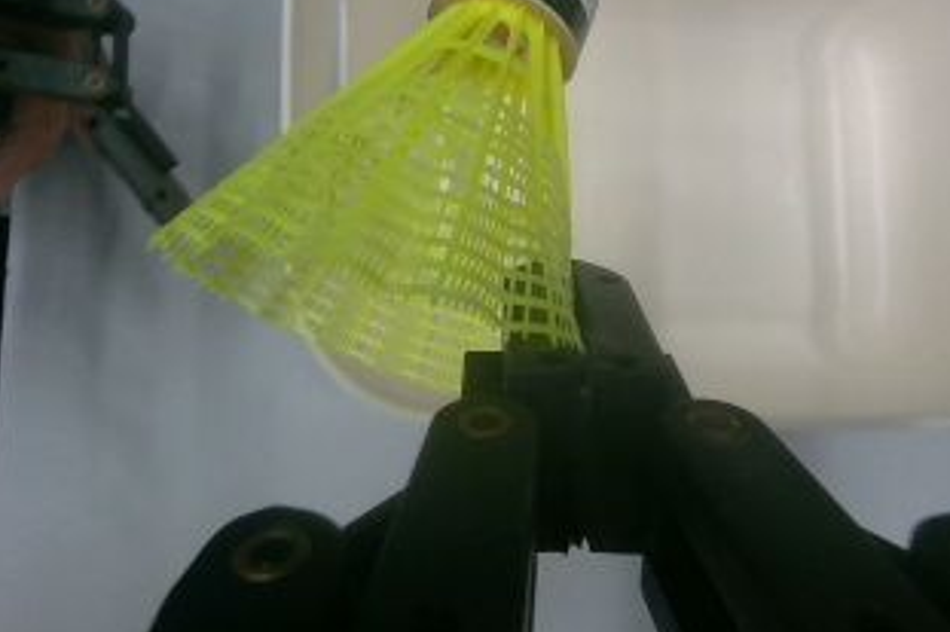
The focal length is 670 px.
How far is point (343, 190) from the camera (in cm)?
9.0
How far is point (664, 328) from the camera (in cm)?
30.1
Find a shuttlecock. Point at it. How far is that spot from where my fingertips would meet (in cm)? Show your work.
Where the fingertips would meet: pixel (546, 319), depth: about 11.2 cm
Shuttlecock: pixel (380, 236), depth: about 9.0 cm
Forward = object depth - fingertip depth = 9.0 - 11.2 = -2.2 cm
Right of the fingertips: about -2.4 cm
Down from the fingertips: about -1.2 cm
Distance = sqrt(forward^2 + right^2 + down^2) = sqrt((-2.2)^2 + (-2.4)^2 + (-1.2)^2) = 3.5 cm
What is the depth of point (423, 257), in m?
0.090
